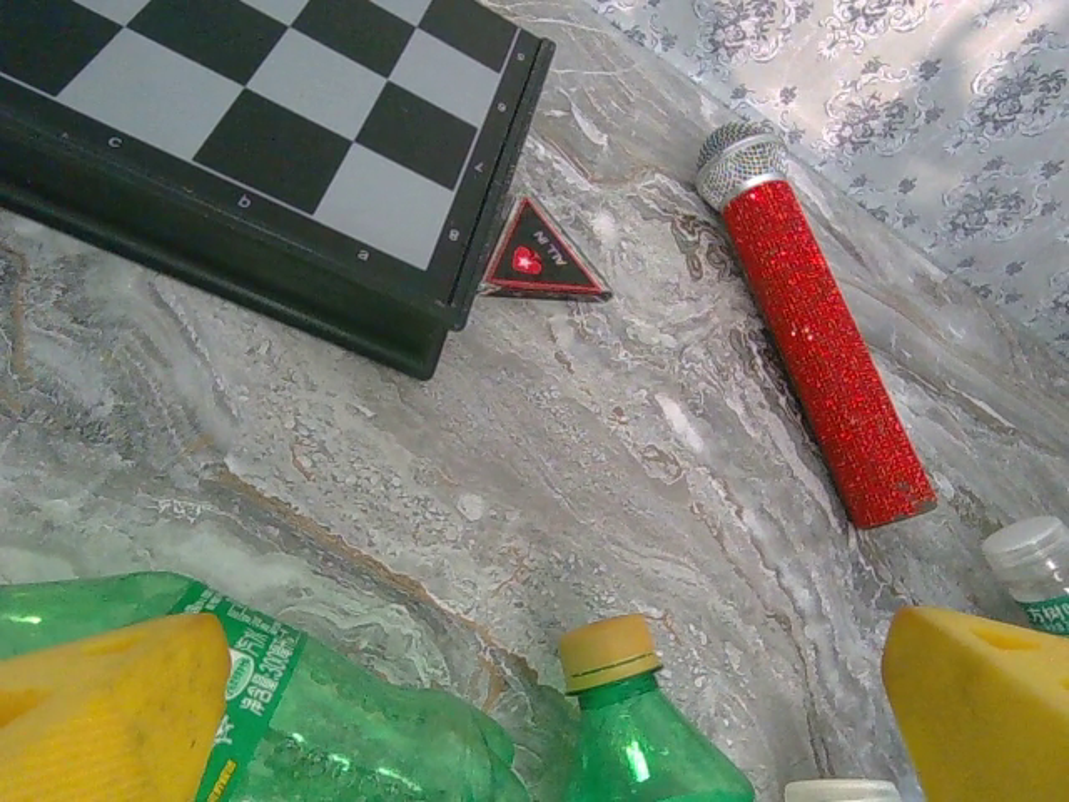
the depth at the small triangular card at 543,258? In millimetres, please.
Estimated at 303mm.
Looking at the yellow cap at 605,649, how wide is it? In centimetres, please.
About 1.8cm.
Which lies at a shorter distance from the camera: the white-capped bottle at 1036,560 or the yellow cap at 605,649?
The yellow cap, by the look of it.
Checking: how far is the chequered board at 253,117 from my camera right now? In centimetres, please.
I'd estimate 22.3cm.
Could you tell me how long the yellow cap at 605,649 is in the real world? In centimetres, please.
I make the yellow cap at 605,649 about 2.9cm.
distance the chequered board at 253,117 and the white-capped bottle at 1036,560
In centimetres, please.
approx 40.0cm
